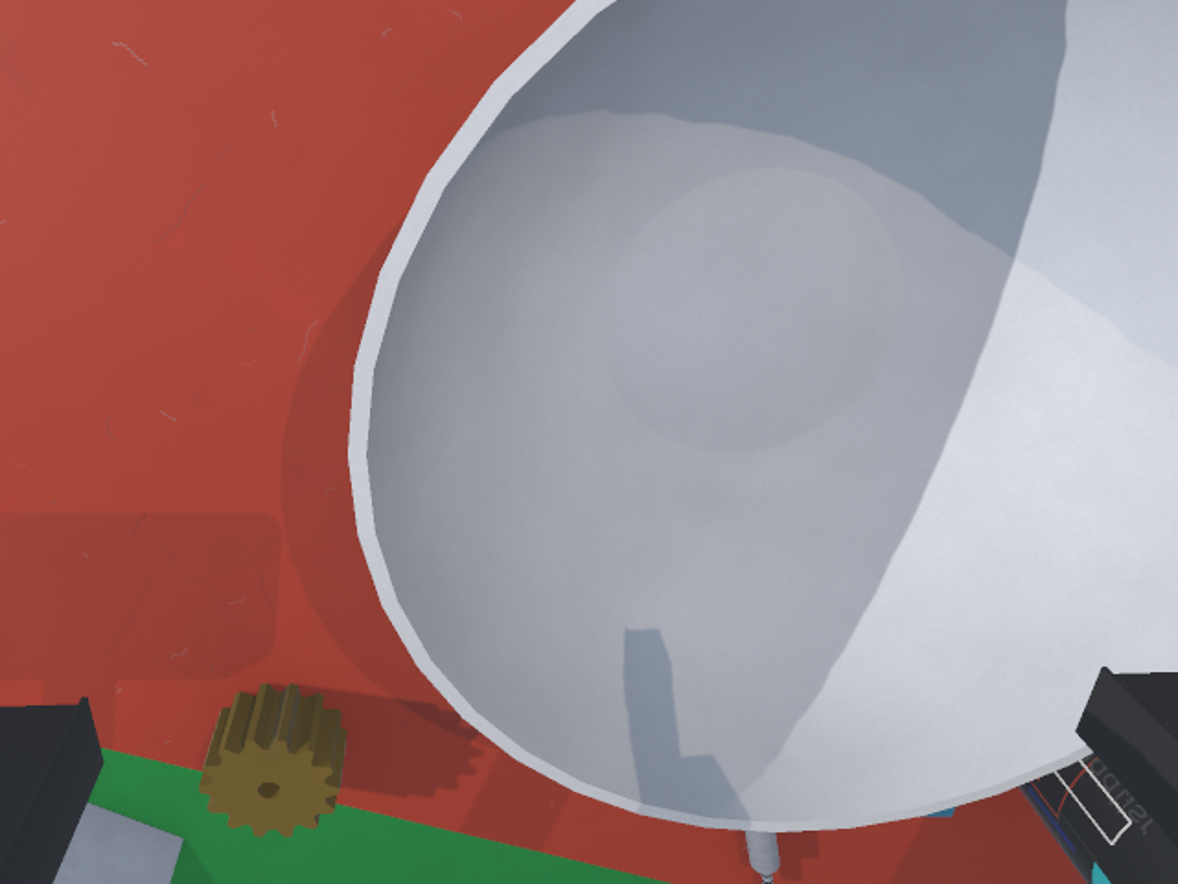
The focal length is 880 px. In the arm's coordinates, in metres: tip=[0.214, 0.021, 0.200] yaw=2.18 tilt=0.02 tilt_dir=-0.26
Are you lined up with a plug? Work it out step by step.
Plug: at (762, 853)
Where the gripper would land: (519, 329)
Offset right in the picture ≈ 0.085 m
Offset up in the picture ≈ -0.184 m
Picture right, in the arm's axes = (cos(yaw), sin(yaw)) = (cos(2.18), sin(2.18)) = (-0.572, 0.820)
Picture up, in the arm's axes = (-sin(yaw), cos(yaw)) = (-0.820, -0.572)
Move = offset right × picture right + offset up × picture up = 0.085 × (-0.572, 0.820) + (-0.184) × (-0.820, -0.572) = (0.102, 0.175) m
Target = tip + move = (0.214, 0.021) + (0.102, 0.175) = (0.316, 0.196) m
Distance to move = √(0.102² + 0.175²) = 0.203 m
Lined up (within 0.02 m)? 0.203 ≥ 0.02, so no
